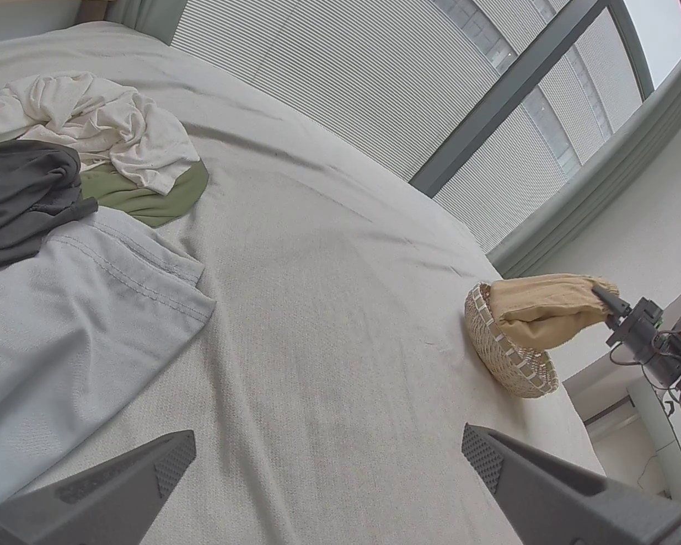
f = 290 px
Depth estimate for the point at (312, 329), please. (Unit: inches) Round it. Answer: 12
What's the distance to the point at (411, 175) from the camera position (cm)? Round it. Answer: 148
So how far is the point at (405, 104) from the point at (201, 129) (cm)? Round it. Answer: 109
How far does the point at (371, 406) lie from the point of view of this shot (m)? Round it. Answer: 0.29
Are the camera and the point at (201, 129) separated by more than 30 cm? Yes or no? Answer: Yes
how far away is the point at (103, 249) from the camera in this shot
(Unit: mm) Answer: 176
